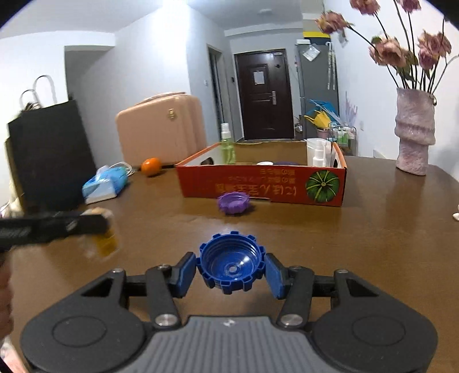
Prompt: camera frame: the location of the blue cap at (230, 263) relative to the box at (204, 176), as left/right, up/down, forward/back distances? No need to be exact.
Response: 5 cm right / 10 cm down / 26 cm back.

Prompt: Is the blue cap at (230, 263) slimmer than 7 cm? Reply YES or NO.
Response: YES.

